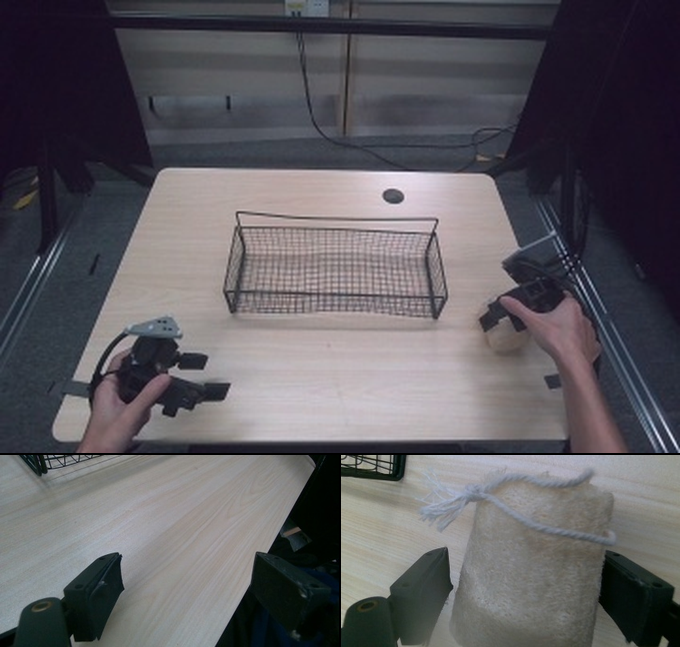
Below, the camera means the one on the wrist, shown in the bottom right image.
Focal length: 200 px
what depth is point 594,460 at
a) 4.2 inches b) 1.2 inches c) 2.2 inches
a

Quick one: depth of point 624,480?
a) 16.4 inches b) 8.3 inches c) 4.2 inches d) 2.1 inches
c

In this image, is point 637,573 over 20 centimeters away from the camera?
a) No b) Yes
a

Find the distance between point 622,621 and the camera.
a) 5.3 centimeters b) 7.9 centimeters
b

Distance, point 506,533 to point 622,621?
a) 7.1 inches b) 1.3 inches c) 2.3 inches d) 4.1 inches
c

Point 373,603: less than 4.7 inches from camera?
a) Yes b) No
a

